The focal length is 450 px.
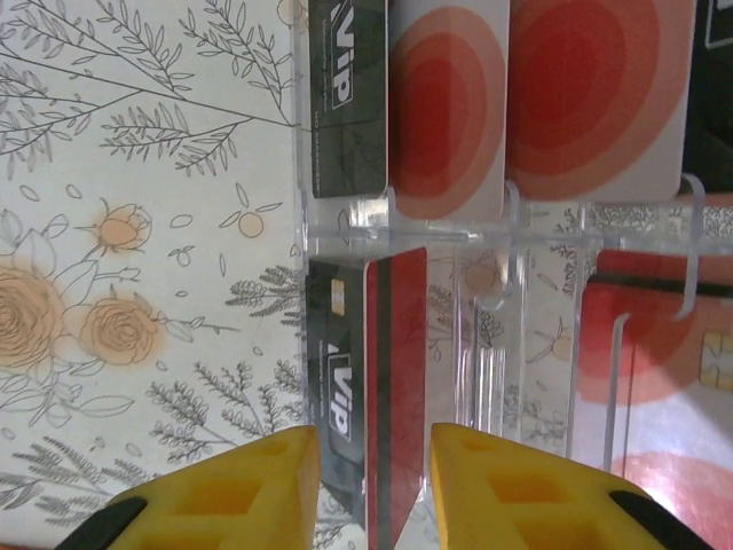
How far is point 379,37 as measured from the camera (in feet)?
0.387

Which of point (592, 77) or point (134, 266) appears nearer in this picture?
point (592, 77)

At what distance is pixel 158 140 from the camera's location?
0.530 feet

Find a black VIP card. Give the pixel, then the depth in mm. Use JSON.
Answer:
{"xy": [338, 378], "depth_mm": 151}

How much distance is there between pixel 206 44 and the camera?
158 mm

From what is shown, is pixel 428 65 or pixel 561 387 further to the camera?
pixel 561 387

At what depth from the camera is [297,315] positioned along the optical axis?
17.4 cm

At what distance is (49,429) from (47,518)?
0.126ft

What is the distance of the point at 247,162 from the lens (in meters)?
0.165

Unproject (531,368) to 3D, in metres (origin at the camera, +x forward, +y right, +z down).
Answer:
(0.183, 0.067, 0.038)

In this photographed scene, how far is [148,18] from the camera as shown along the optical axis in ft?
0.510

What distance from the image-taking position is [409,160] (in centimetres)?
12.6

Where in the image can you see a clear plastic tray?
(494,219)

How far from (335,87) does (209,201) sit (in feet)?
0.207

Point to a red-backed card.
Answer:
(396, 378)

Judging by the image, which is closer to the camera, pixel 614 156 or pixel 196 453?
pixel 614 156

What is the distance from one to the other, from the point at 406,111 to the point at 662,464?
10.6cm

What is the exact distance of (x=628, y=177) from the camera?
8.9 cm

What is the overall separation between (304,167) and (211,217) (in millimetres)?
39

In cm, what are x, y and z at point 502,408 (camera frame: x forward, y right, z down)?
(18.5, 5.5, 5.5)
